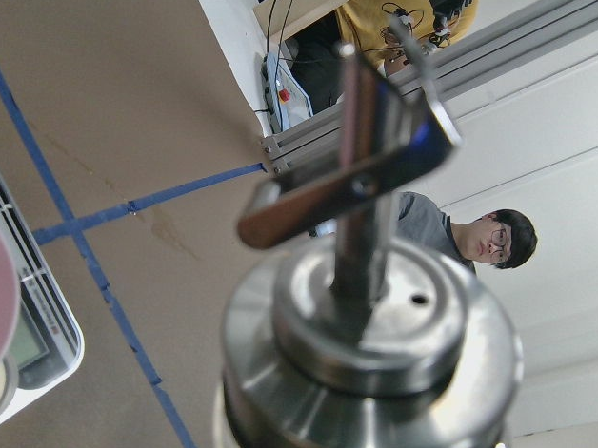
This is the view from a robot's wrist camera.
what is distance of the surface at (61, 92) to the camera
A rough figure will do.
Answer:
roughly 350 mm
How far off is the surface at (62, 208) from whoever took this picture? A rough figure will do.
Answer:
roughly 311 mm
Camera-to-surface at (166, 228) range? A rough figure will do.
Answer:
roughly 401 mm
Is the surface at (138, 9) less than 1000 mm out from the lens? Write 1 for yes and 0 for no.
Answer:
1
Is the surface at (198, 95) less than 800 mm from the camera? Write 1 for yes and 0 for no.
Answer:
1
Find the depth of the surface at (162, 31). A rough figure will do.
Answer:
roughly 530 mm
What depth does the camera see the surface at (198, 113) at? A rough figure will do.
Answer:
roughly 532 mm
